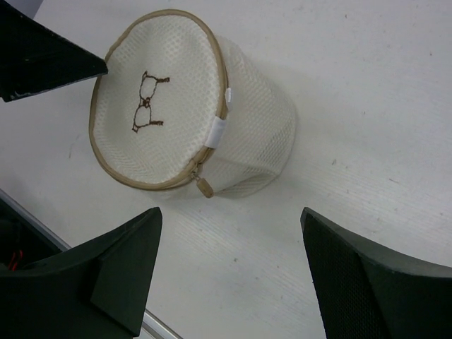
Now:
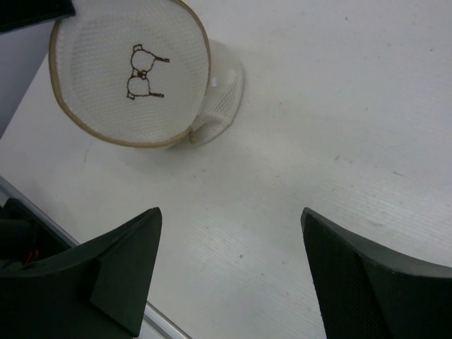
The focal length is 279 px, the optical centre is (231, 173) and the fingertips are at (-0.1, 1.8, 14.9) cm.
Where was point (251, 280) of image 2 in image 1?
[246, 284]
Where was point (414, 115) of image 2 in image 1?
[411, 121]
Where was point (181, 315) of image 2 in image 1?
[174, 317]
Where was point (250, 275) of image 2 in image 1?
[244, 279]
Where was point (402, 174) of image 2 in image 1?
[398, 181]
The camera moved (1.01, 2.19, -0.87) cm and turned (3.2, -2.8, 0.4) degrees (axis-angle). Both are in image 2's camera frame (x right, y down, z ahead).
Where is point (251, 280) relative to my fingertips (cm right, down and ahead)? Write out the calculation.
In image 1: (246, 284)
Lens distortion: small
With the camera's turn undone = (246, 284) rotated by (-3.2, 2.8, -0.4) degrees = (261, 303)
Parallax in y = 303 − 280 = 23 px
Pixels from centre = 303 − 173 = 130 px
Depth = (focal length × move down − pixels from centre × move ahead) ÷ parallax = (279 × 2.19 − 130 × (-0.87)) ÷ 23 = (611.01 − (-113.1)) ÷ 23 = 724.11 ÷ 23 = 31.5 cm
Right of the camera = (x − centre x) × depth ÷ focal length = (251 − 231) × 31.5 ÷ 279 = 2.3 cm
Down from the camera = (y − centre y) × depth ÷ focal length = (280 − 173) × 31.5 ÷ 279 = 12.1 cm
Offset = (right, down, depth) − fingertips = (2.3, 12.1, 31.5) − (-0.1, 1.8, 14.9) = (2.4, 10.3, 16.6) cm
Between the fingers? no
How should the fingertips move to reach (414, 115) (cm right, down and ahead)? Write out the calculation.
In image 1: (411, 121)
Lens distortion: small
With the camera's turn undone = (411, 121) rotated by (-3.2, 2.8, -0.4) degrees = (429, 134)
Parallax in y = 134 − 115 = 19 px
Pixels from centre = 134 − 173 = -39 px
Depth = (focal length × move down − pixels from centre × move ahead) ÷ parallax = (279 × 2.19 − (-39) × (-0.87)) ÷ 19 = (611.01 − 33.93) ÷ 19 = 577.08 ÷ 19 = 30.4 cm
Right of the camera ≈ 20.2 cm
Down from the camera ≈ -6.5 cm
Offset = (right, down, depth) − fingertips = (20.2, -6.5, 30.4) − (-0.1, 1.8, 14.9) = (20.3, -8.3, 15.5) cm
Between the fingers? no
